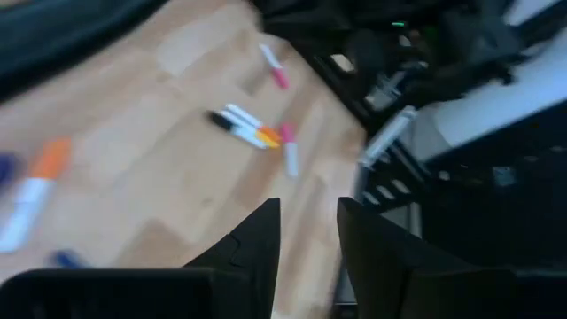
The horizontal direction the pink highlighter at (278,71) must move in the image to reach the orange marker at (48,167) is left.
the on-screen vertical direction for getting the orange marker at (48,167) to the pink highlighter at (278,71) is up
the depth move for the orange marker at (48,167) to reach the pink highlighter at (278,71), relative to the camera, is farther
